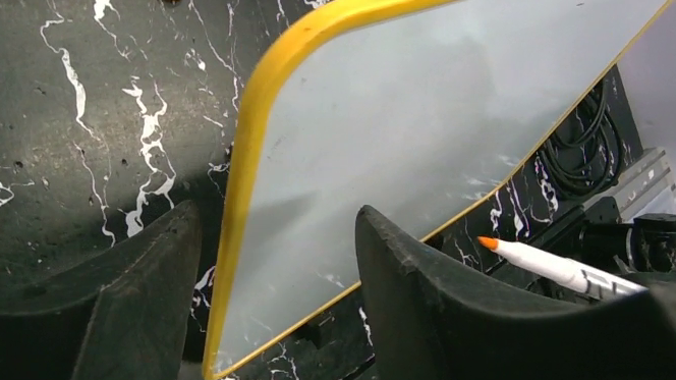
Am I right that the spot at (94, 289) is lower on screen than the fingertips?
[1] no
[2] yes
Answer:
[2]
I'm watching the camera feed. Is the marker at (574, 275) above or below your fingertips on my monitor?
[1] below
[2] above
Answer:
[1]
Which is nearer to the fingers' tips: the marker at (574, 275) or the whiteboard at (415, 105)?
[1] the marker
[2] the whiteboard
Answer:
[2]
